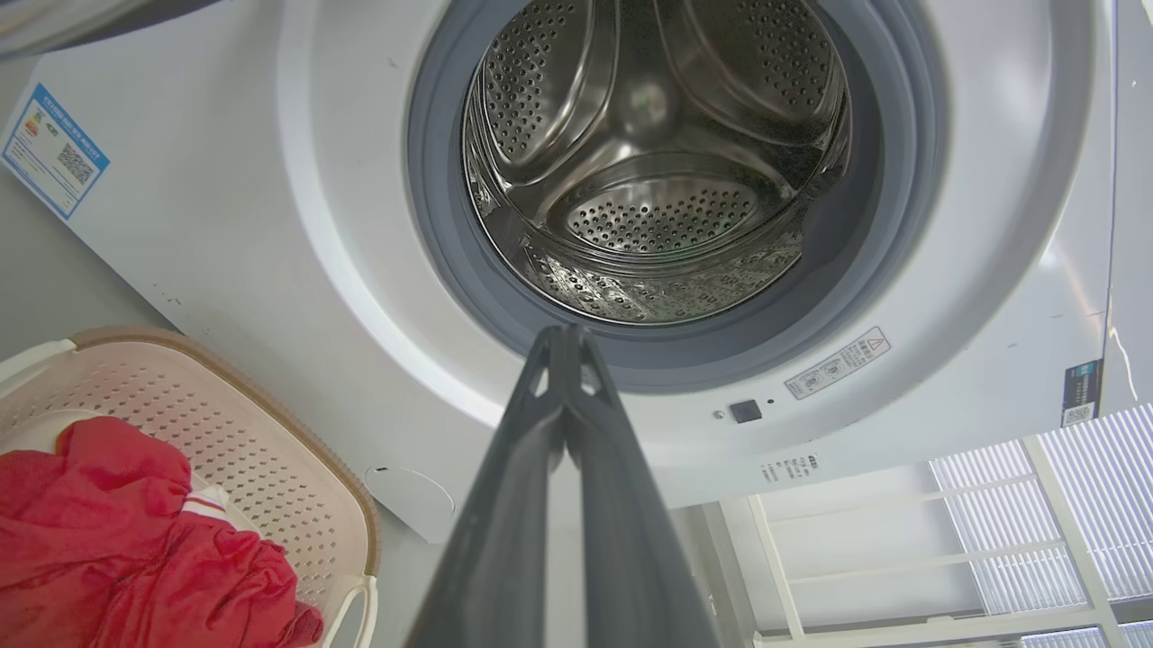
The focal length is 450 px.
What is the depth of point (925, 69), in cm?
23.7
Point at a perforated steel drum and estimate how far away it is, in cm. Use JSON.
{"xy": [658, 113], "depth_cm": 61.9}
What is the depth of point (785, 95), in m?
0.571
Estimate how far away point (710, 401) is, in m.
0.401
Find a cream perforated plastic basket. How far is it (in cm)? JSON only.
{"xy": [138, 374], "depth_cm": 33.7}
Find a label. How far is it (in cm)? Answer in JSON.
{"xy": [867, 349], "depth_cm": 34.2}
